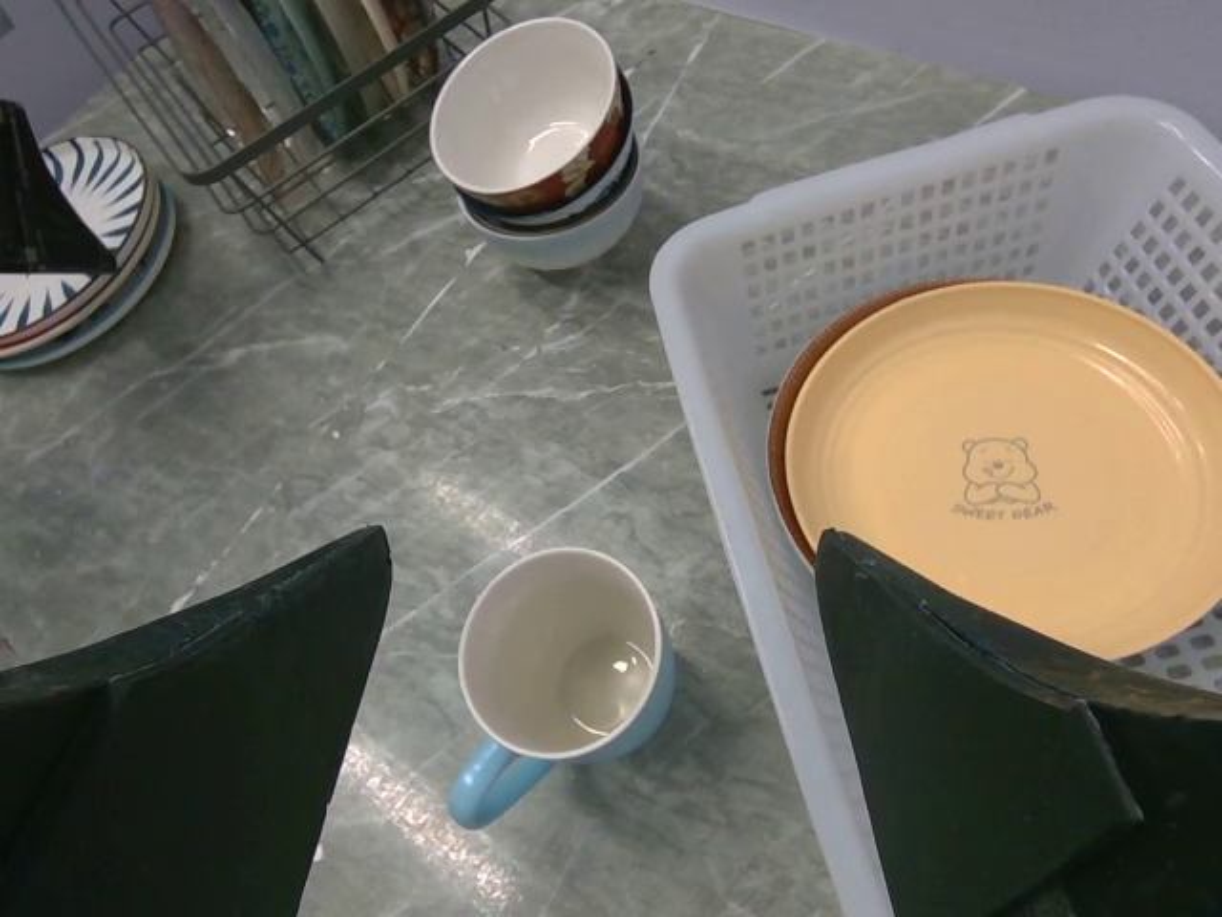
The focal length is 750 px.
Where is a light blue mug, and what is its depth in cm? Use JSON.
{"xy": [566, 658], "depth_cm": 37.3}
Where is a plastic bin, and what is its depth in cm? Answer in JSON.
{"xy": [1093, 195], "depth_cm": 37.7}
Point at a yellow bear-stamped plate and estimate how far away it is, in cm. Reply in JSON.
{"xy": [1016, 438], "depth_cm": 36.8}
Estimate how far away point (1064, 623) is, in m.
0.327
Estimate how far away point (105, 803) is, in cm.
7.0
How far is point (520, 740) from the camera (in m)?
0.293
